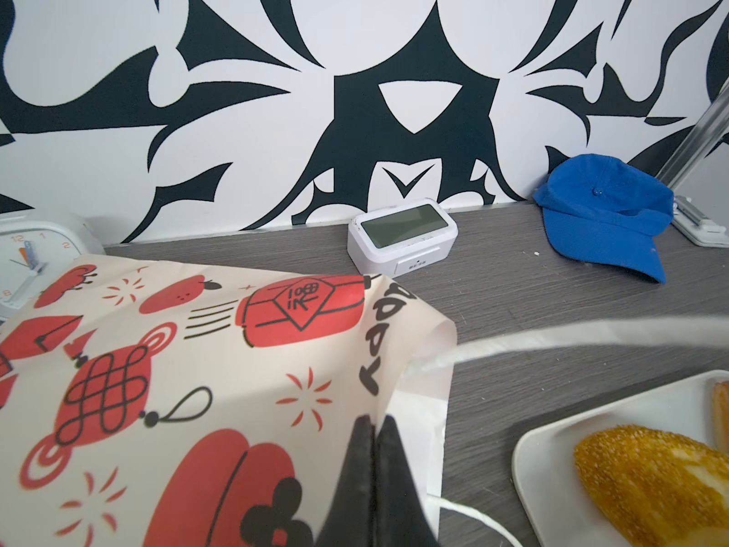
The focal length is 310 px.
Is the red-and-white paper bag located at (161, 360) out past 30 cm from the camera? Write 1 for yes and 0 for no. 0
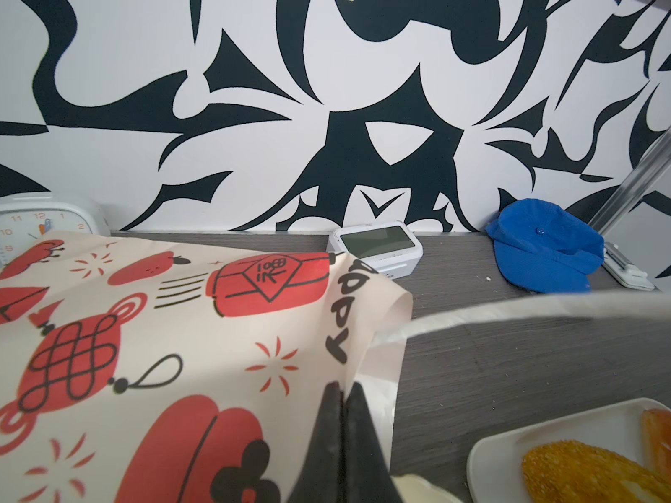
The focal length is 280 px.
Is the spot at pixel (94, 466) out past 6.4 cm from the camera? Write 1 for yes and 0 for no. 1
